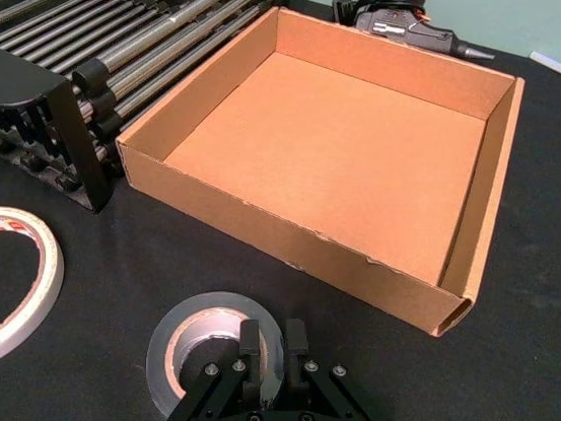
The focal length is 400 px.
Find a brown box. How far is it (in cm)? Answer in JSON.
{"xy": [347, 150], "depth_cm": 28.5}
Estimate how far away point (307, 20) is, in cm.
33.1
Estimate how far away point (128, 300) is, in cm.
20.8
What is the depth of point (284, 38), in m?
0.353
